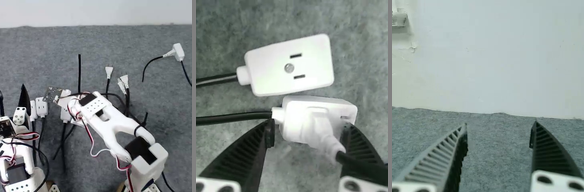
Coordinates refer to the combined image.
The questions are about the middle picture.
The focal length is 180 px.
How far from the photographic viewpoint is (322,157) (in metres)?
0.14

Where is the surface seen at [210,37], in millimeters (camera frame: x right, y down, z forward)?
(-48, -35, 106)

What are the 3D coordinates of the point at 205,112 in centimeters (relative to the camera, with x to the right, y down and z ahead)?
(-5.7, 1.1, 11.7)

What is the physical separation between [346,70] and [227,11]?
0.08m

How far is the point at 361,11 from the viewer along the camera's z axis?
11.3 centimetres

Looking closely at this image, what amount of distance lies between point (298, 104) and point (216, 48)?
0.196 ft

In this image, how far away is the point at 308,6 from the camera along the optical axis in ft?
0.36

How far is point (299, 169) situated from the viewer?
0.451ft

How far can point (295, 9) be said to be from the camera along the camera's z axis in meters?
0.11

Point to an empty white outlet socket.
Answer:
(289, 66)

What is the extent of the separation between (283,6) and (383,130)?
0.11 metres

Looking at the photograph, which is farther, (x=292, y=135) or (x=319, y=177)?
(x=319, y=177)

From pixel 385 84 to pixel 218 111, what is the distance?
0.12m

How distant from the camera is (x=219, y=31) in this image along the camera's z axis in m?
0.11

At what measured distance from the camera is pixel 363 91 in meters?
0.13

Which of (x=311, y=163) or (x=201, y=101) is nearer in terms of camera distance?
(x=201, y=101)

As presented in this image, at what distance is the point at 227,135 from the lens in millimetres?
123
